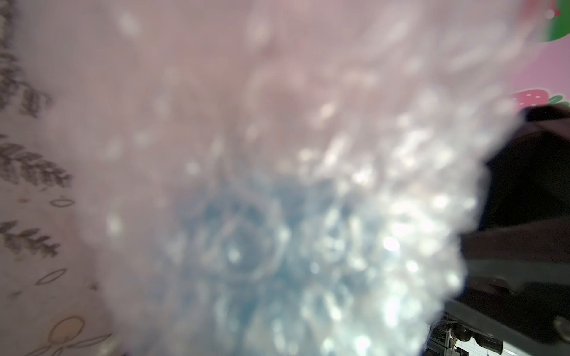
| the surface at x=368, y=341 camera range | 3.2 in |
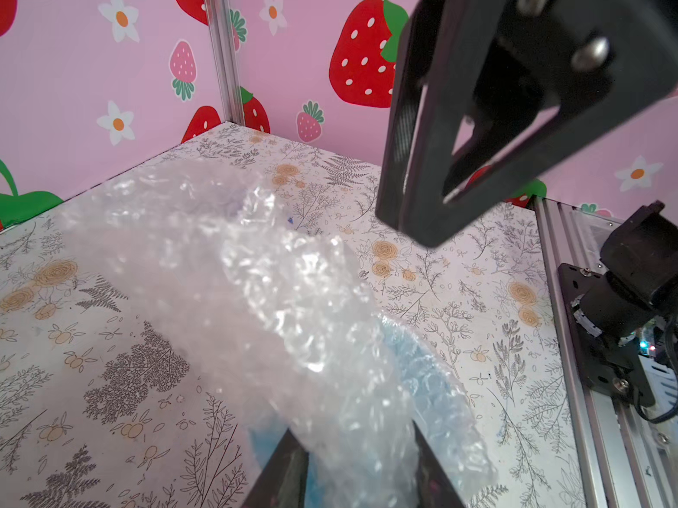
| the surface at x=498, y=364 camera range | 12.1 in |
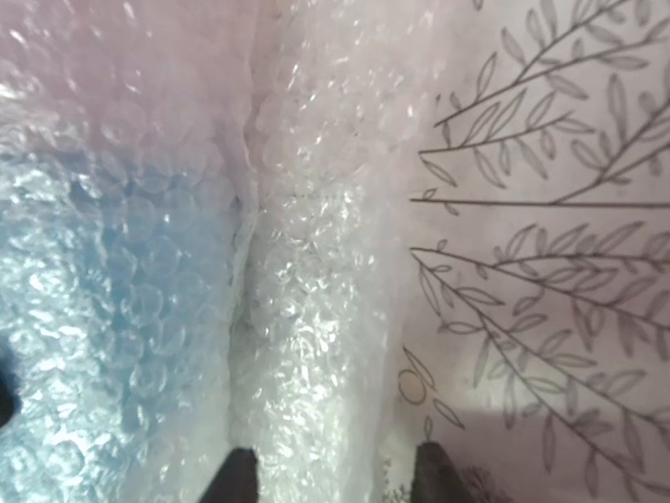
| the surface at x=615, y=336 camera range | 2.9 in |
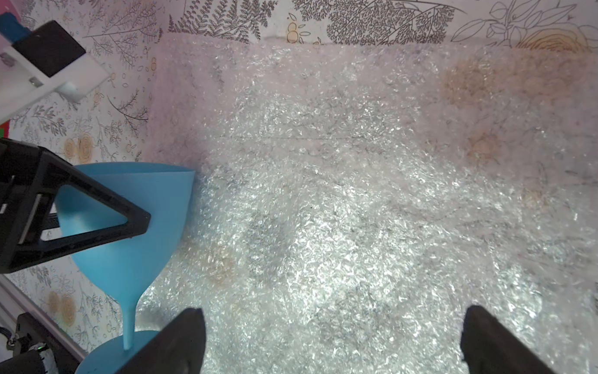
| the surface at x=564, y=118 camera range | 5.7 in |
